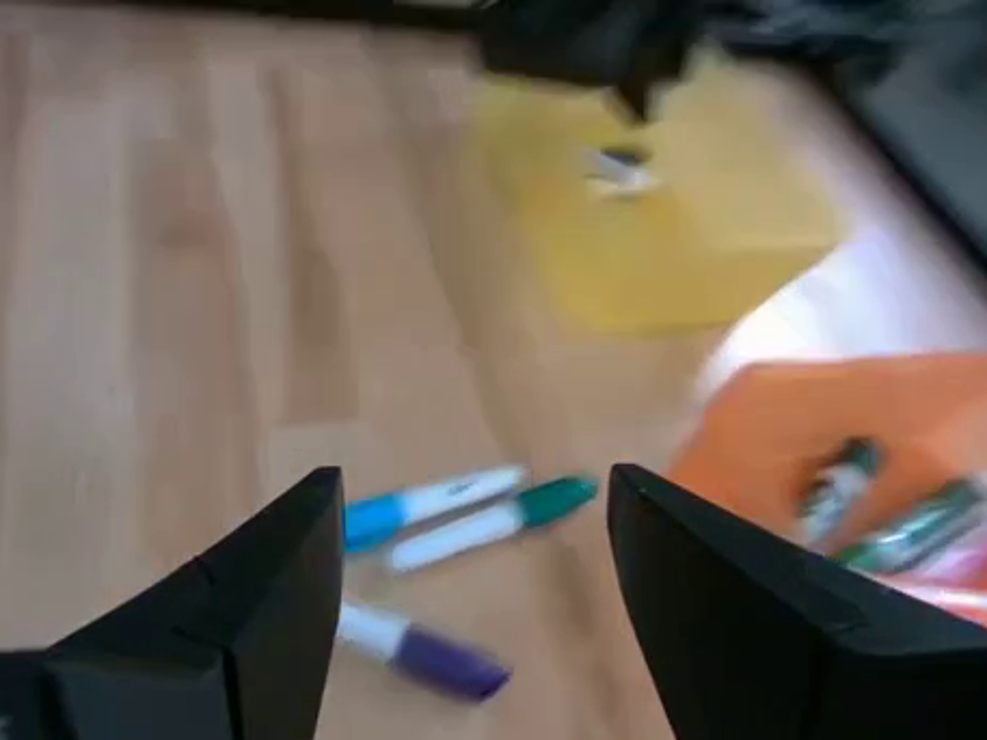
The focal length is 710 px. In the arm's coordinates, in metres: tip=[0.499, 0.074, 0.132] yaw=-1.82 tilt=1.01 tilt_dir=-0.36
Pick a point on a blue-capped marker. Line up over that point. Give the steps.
Blue-capped marker: pixel (381, 514)
Going straight down, the gripper lands at: (380, 708)
Error right in the picture: about -0.003 m
Error up in the picture: about 0.060 m
Picture right, in the arm's axes = (cos(yaw), sin(yaw)) = (cos(-1.82), sin(-1.82)) = (-0.247, -0.969)
Picture up, in the arm's axes = (-sin(yaw), cos(yaw)) = (0.969, -0.247)
Move = error right * picture right + error up * picture up = -0.003 * (-0.247, -0.969) + 0.060 * (0.969, -0.247) = (0.059, -0.012) m
Target = tip + move = (0.499, 0.074) + (0.059, -0.012) = (0.558, 0.062) m
Length of the move = sqrt(0.059^2 + (-0.012)^2) = 0.060 m
Lined up before the move (within 0.02 m)? 0.060 >= 0.02, so no
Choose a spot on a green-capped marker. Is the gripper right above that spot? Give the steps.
Green-capped marker: pixel (549, 499)
Going straight down, the gripper lands at: (380, 708)
Error right in the picture: about 0.061 m
Error up in the picture: about 0.074 m
Picture right, in the arm's axes = (cos(yaw), sin(yaw)) = (cos(-1.82), sin(-1.82)) = (-0.247, -0.969)
Picture up, in the arm's axes = (-sin(yaw), cos(yaw)) = (0.969, -0.247)
Move = error right * picture right + error up * picture up = 0.061 * (-0.247, -0.969) + 0.074 * (0.969, -0.247) = (0.057, -0.077) m
Target = tip + move = (0.499, 0.074) + (0.057, -0.077) = (0.556, -0.003) m
Length of the move = sqrt(0.057^2 + (-0.077)^2) = 0.096 m
Lined up (within 0.02 m)? 0.096 >= 0.02, so no
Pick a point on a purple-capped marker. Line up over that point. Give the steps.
Purple-capped marker: pixel (439, 661)
Going straight down, the gripper lands at: (380, 708)
Error right in the picture: about 0.017 m
Error up in the picture: about 0.013 m
Picture right, in the arm's axes = (cos(yaw), sin(yaw)) = (cos(-1.82), sin(-1.82)) = (-0.247, -0.969)
Picture up, in the arm's axes = (-sin(yaw), cos(yaw)) = (0.969, -0.247)
Move = error right * picture right + error up * picture up = 0.017 * (-0.247, -0.969) + 0.013 * (0.969, -0.247) = (0.008, -0.020) m
Target = tip + move = (0.499, 0.074) + (0.008, -0.020) = (0.507, 0.054) m
Length of the move = sqrt(0.008^2 + (-0.020)^2) = 0.022 m
Lined up before the move (within 0.02 m)? 0.022 >= 0.02, so no
